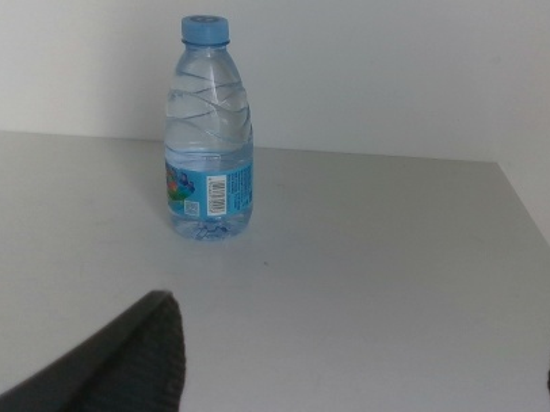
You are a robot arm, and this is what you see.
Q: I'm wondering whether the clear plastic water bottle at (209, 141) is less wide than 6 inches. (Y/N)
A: Y.
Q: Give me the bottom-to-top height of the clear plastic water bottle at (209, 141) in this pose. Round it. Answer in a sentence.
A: The clear plastic water bottle at (209, 141) rises 6 inches from the tabletop.
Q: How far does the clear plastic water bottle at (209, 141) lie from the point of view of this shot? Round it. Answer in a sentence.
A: From where the picture was taken, the clear plastic water bottle at (209, 141) is about 18 inches away.
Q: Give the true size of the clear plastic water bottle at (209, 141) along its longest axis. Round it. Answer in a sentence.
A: The physical length of the clear plastic water bottle at (209, 141) comes to roughly 7 inches.
